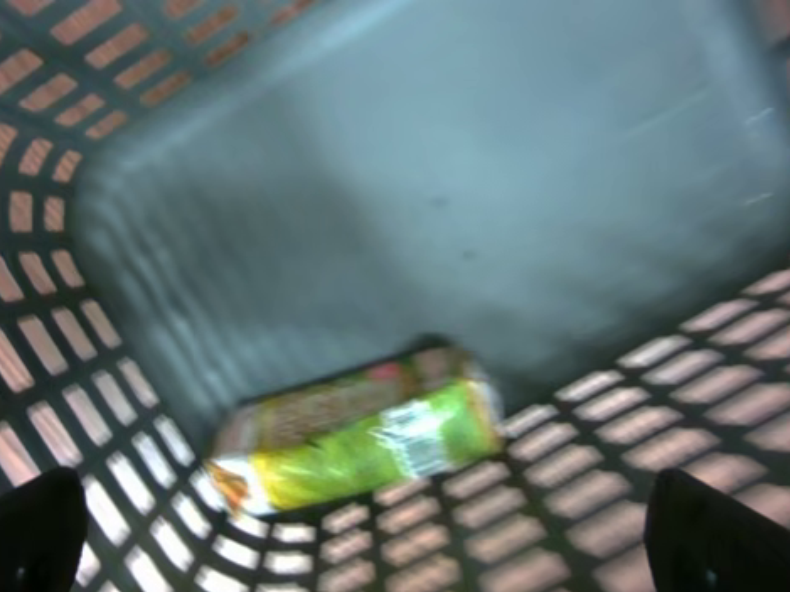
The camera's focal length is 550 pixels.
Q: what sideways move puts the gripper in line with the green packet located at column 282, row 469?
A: From here, 0.034 metres to the left.
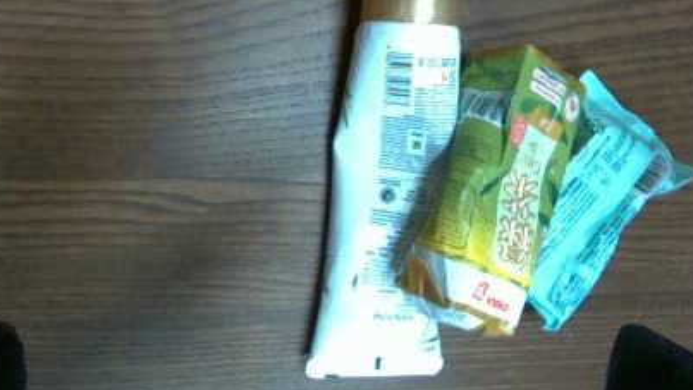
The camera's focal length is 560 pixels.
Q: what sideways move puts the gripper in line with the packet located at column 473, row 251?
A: From here, 0.073 metres to the right.
